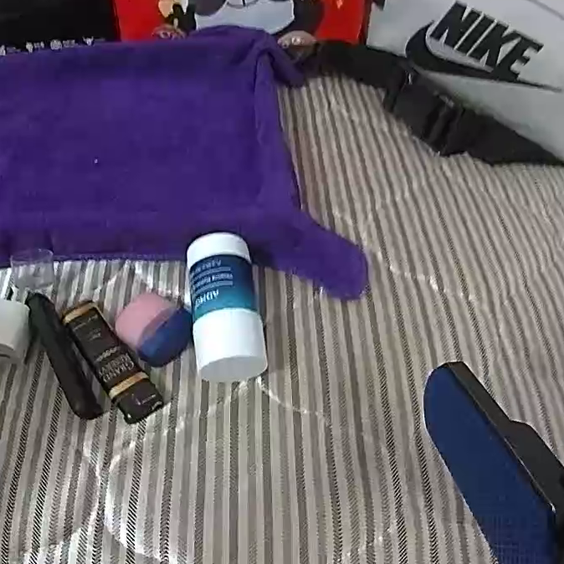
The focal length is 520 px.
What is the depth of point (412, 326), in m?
0.276
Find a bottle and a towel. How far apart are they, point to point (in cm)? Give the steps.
Bottle: at (223, 308), depth ≈ 25.5 cm
Towel: at (79, 157), depth ≈ 38.2 cm
Gap in the image plane ≈ 13.8 cm
Depth gap = 38.2 − 25.5 = 12.7 cm
Distance = √(gap in the image plane² + depth gap²) = √(13.8² + 12.7²) = 18.8 cm
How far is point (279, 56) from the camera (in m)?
0.410
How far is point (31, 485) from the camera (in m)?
0.226
